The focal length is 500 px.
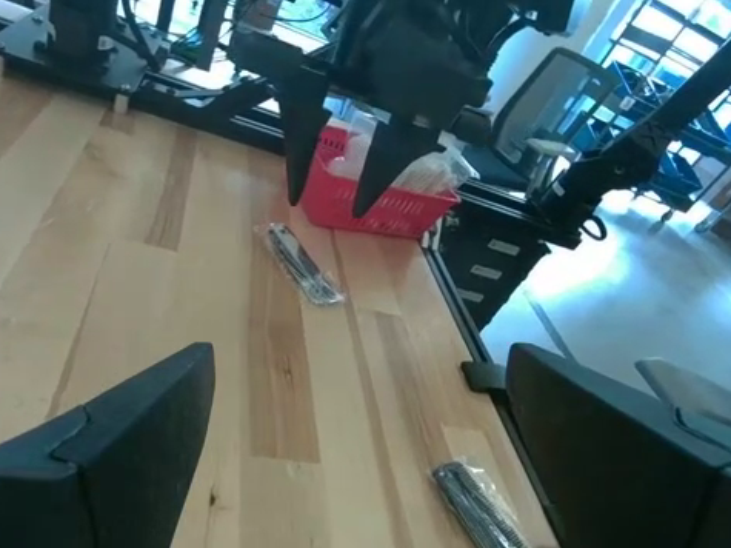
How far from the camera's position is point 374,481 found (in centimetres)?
26.4

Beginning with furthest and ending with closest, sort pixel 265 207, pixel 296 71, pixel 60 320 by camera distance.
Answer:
1. pixel 265 207
2. pixel 296 71
3. pixel 60 320

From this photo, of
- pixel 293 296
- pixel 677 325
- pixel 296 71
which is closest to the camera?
pixel 296 71

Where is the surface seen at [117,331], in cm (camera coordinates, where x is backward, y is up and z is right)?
(-26.4, -3.2, -13.7)

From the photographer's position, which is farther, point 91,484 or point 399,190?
point 399,190

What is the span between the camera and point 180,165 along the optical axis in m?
0.43

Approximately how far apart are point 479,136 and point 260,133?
258 mm

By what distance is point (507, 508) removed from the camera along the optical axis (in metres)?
0.29

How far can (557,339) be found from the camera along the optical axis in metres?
2.36

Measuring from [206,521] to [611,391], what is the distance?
0.19 metres

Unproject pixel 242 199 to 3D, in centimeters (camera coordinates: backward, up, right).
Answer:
(-43.3, 6.6, -10.9)

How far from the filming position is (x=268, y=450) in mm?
250

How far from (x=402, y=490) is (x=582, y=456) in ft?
0.67

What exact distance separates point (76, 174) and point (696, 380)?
2.530 feet

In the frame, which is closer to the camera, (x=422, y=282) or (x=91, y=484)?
(x=91, y=484)

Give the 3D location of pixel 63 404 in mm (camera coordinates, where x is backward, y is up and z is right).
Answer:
(-219, -60, -140)

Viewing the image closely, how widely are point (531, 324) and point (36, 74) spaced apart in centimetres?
225.6

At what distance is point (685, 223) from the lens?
5290mm

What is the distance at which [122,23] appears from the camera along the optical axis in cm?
48.7

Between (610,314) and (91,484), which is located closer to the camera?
(91,484)

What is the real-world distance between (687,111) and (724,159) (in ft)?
15.94

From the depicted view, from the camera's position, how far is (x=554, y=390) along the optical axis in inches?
3.59

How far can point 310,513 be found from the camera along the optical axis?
233 millimetres
